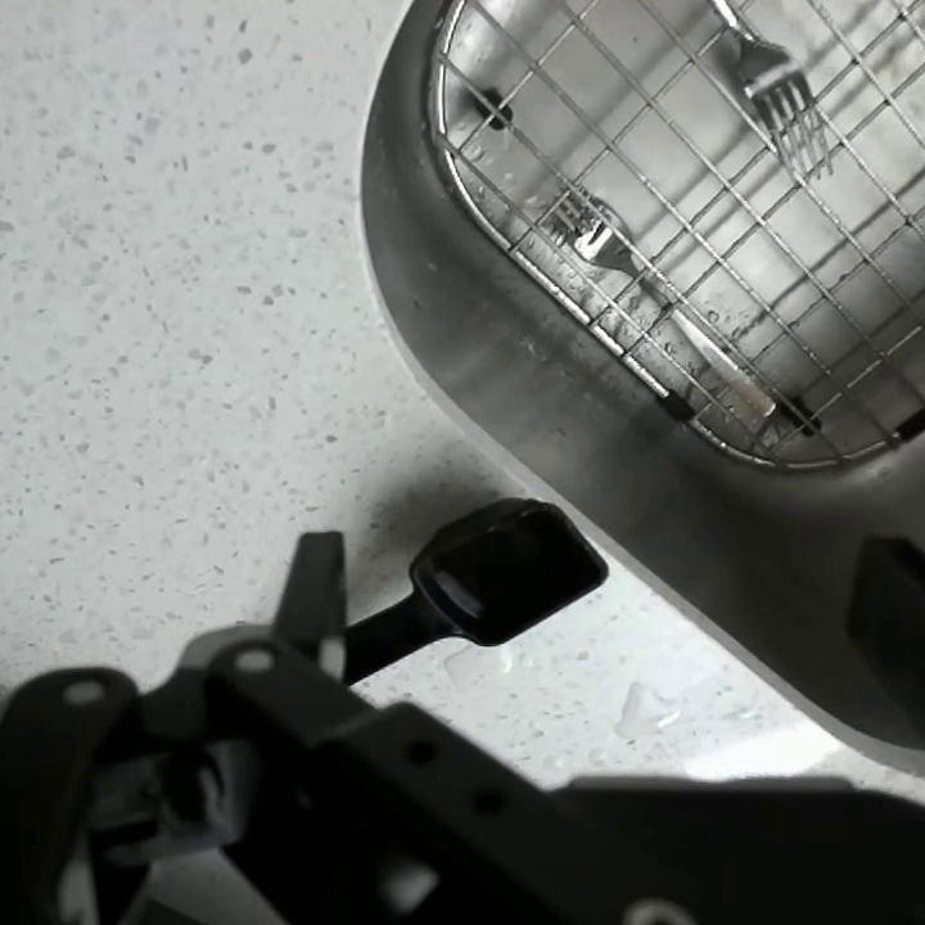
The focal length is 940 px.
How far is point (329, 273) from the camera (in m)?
0.273
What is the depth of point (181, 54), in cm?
24.4
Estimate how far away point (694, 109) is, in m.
0.476
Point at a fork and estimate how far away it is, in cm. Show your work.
Pixel: (585, 222)
Edges: (558, 199), (775, 404)
Span in pixels = sqrt((775 - 558)^2 + (404 - 199)^2) = 299 px
Real span: about 17.4 cm
Depth = focal length * real span / span in pixels = 940 * 17.4 / 299 = 54.7 cm
